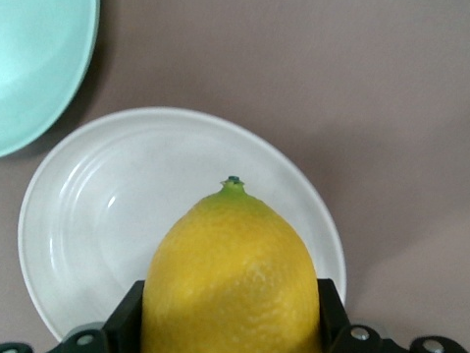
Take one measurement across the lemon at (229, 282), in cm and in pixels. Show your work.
True size ≈ 5.7 cm
Edge pixels: (145, 282), (316, 282)
Size in pixels = 316 − 145 = 171 px
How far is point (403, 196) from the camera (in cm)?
20.9
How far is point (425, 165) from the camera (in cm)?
20.3
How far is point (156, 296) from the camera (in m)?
0.120
